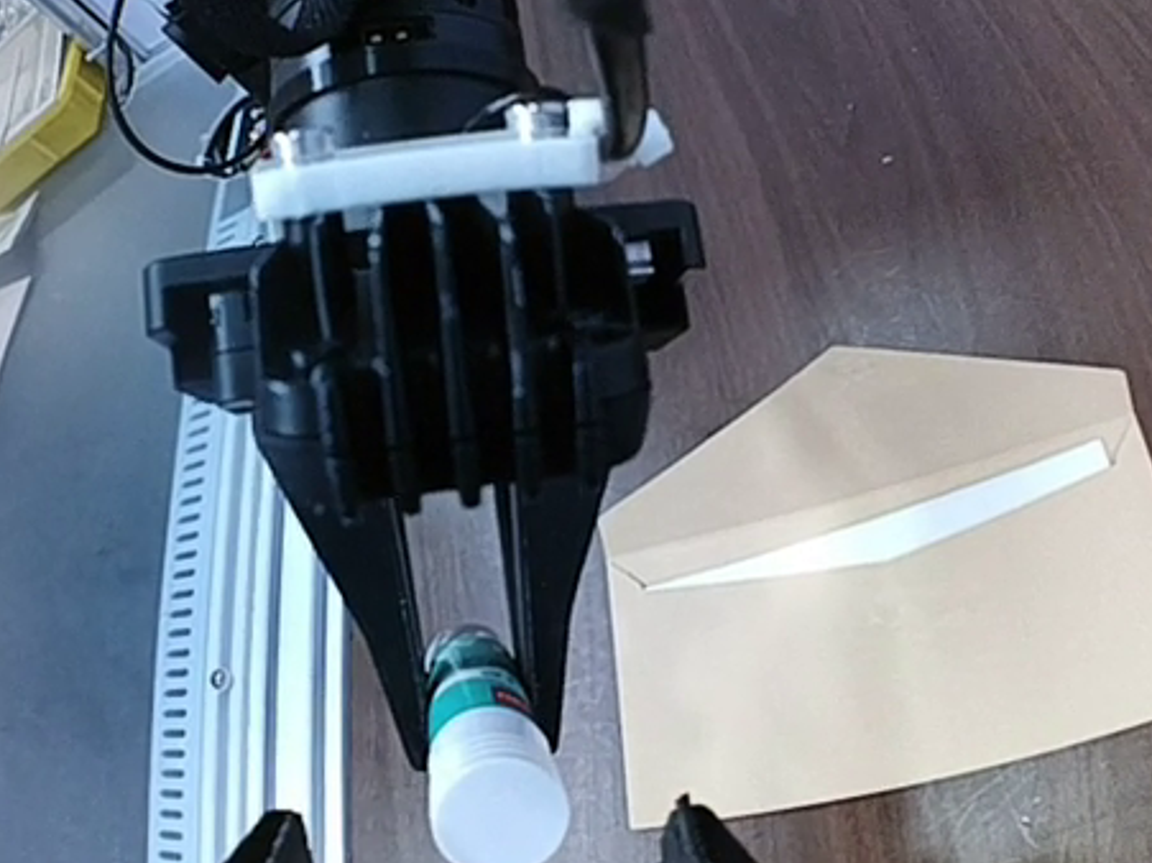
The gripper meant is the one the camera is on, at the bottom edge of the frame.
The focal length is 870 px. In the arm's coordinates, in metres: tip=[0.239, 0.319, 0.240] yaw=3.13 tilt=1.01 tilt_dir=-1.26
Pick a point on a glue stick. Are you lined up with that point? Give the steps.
Glue stick: at (501, 810)
Spot straight below the gripper: (555, 850)
Offset right in the image ≈ -0.006 m
Offset up in the image ≈ 0.006 m
Image right, in the arm's axes = (cos(yaw), sin(yaw)) = (cos(3.13), sin(3.13)) = (-1.000, 0.012)
Image up, in the arm's axes = (-sin(yaw), cos(yaw)) = (-0.012, -1.000)
Move = offset right × image right + offset up × image up = -0.006 × (-1.000, 0.012) + 0.006 × (-0.012, -1.000) = (0.006, -0.006) m
Goal = tip + move = (0.239, 0.319) + (0.006, -0.006) = (0.245, 0.313) m
Length of the move = √(0.006² + (-0.006)²) = 0.008 m
Lined up (within 0.02 m)? 0.008 < 0.02, so yes
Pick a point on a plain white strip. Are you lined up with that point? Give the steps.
Plain white strip: at (933, 522)
Spot straight below the gripper: (555, 850)
Offset right in the image ≈ 0.072 m
Offset up in the image ≈ 0.099 m
Image right, in the arm's axes = (cos(yaw), sin(yaw)) = (cos(3.13), sin(3.13)) = (-1.000, 0.012)
Image up, in the arm's axes = (-sin(yaw), cos(yaw)) = (-0.012, -1.000)
Move = offset right × image right + offset up × image up = 0.072 × (-1.000, 0.012) + 0.099 × (-0.012, -1.000) = (-0.073, -0.098) m
Goal = tip + move = (0.239, 0.319) + (-0.073, -0.098) = (0.166, 0.221) m
Length of the move = √((-0.073)² + (-0.098)²) = 0.122 m
Lined up (within 0.02 m)? 0.122 ≥ 0.02, so no
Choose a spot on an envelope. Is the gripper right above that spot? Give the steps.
Envelope: at (910, 575)
Spot straight below the gripper: (555, 850)
Offset right in the image ≈ 0.060 m
Offset up in the image ≈ 0.082 m
Image right, in the arm's axes = (cos(yaw), sin(yaw)) = (cos(3.13), sin(3.13)) = (-1.000, 0.012)
Image up, in the arm's axes = (-sin(yaw), cos(yaw)) = (-0.012, -1.000)
Move = offset right × image right + offset up × image up = 0.060 × (-1.000, 0.012) + 0.082 × (-0.012, -1.000) = (-0.061, -0.081) m
Goal = tip + move = (0.239, 0.319) + (-0.061, -0.081) = (0.178, 0.238) m
Length of the move = √((-0.061)² + (-0.081)²) = 0.101 m
Lined up (within 0.02 m)? 0.101 ≥ 0.02, so no
